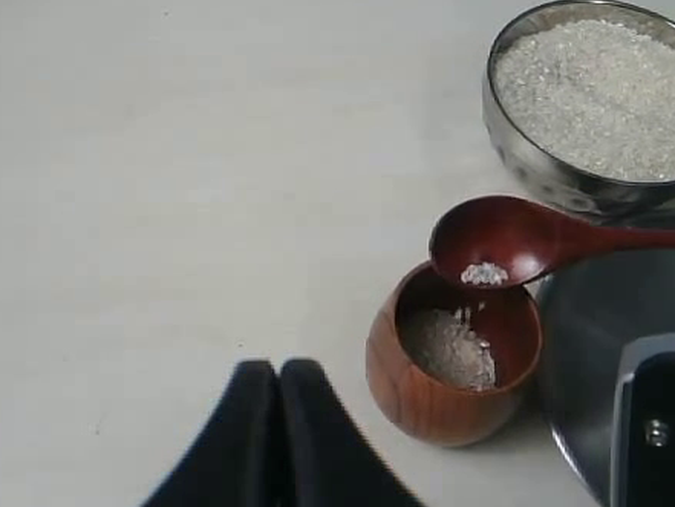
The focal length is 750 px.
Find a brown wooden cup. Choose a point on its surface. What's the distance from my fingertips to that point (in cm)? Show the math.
Where the fingertips would meet: pixel (278, 418), depth ≈ 12.0 cm
Brown wooden cup: pixel (432, 411), depth ≈ 32.8 cm
Forward = object depth - fingertip depth = 32.8 - 12.0 = 20.8 cm
Right of the fingertips ≈ 7.0 cm
Down from the fingertips ≈ 5.2 cm
Distance = √(forward² + right² + down²) = √(20.8² + 7.0² + 5.2²) = 22.6 cm
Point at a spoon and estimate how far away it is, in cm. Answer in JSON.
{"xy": [524, 239], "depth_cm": 32.3}
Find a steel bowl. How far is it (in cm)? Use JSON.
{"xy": [579, 190], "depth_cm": 40.1}
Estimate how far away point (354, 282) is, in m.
0.42
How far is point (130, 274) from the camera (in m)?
0.42
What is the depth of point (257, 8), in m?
0.55
